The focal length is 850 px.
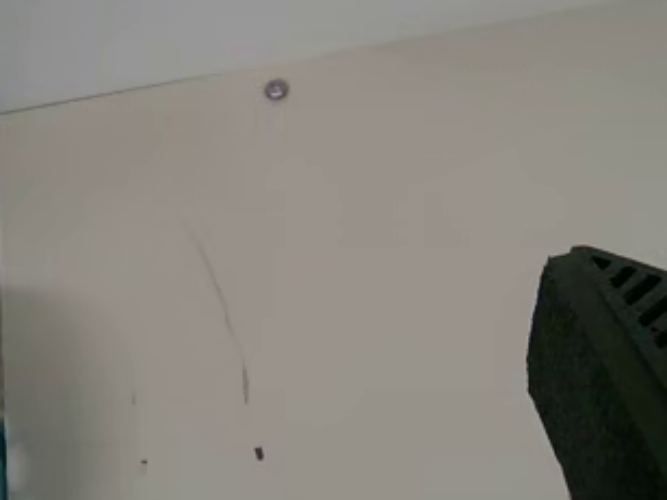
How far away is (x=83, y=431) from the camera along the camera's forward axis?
42.7cm

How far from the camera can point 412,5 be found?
1.551ft

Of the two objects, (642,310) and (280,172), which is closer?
(642,310)

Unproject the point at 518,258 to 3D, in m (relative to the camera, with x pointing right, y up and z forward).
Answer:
(0.098, -0.004, 0.455)

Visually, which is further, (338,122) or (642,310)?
(338,122)

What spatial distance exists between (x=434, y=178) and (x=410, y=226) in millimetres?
32

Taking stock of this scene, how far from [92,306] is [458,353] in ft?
0.637

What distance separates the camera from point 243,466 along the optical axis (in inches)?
16.53

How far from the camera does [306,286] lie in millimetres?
451

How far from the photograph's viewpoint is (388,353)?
1.438 ft

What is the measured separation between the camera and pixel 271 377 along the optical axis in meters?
0.435

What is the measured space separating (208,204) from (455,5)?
18.1 centimetres

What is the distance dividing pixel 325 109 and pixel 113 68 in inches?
4.87

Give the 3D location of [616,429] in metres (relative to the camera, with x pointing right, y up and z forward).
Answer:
(0.030, -0.019, 0.091)

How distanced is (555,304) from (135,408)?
0.354 m

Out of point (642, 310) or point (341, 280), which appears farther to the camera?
point (341, 280)

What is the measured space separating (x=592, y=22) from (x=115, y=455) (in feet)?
1.198

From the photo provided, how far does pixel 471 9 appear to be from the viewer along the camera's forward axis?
1.603 ft

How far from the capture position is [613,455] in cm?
9.1

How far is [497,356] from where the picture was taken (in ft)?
1.434

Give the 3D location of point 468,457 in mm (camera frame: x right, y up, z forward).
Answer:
(65, -101, 420)
